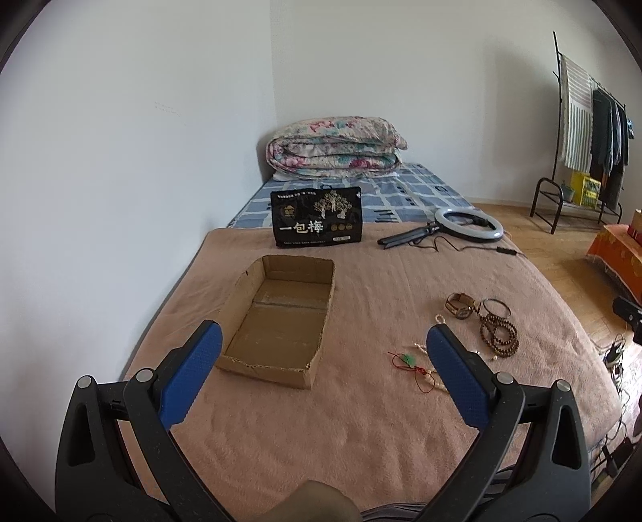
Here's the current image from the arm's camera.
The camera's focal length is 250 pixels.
Does the cardboard box at pixel (273,318) have a width larger than 70 millimetres? (Y/N)
Answer: Y
